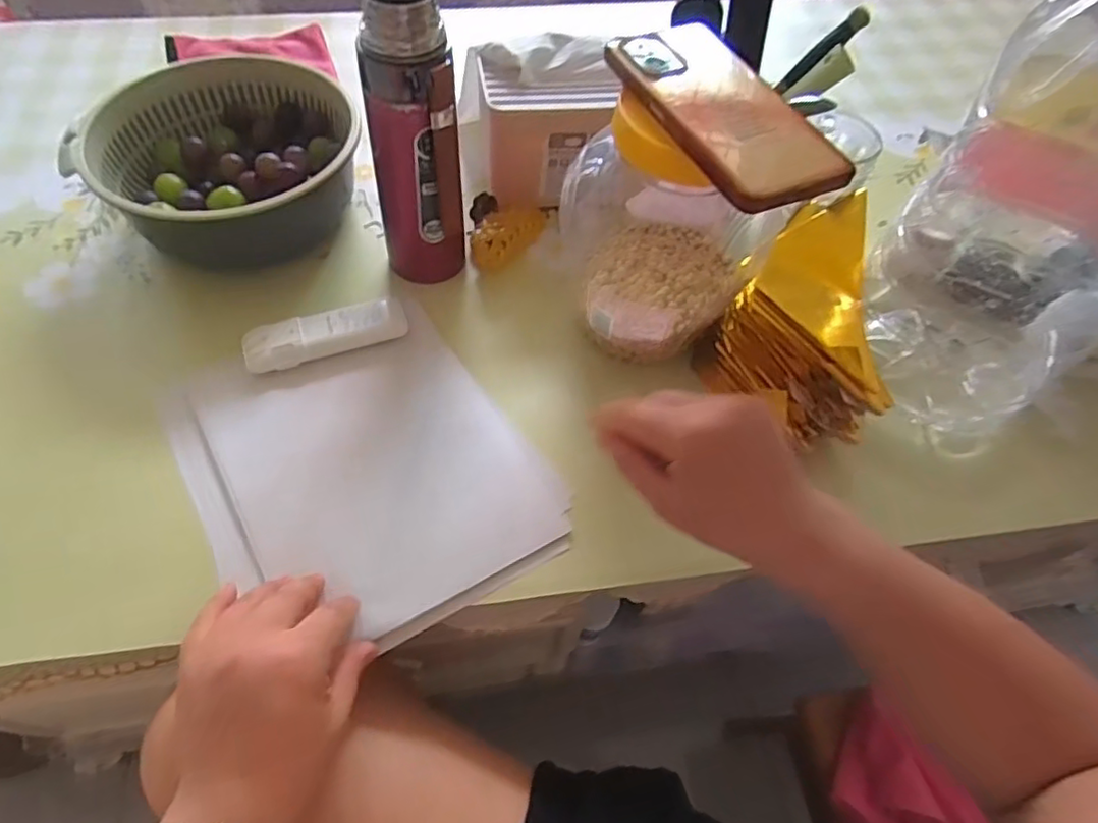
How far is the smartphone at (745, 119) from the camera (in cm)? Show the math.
Edges: (645, 33), (813, 199)
True size across the line of sight ~ 13.9 cm
Size in pixels = sqrt((813 - 645)**2 + (199 - 33)**2) = 236 px
Focal length ~ 630 px
Depth = focal length * true size / size in pixels = 630 * 13.9 / 236 = 37.1 cm
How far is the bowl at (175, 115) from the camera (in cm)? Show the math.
Edges: (58, 163), (354, 163)
True size across the line of sight ~ 26.8 cm
Size in pixels = 354 - 58 = 296 px
Depth = focal length * true size / size in pixels = 630 * 26.8 / 296 = 57.0 cm
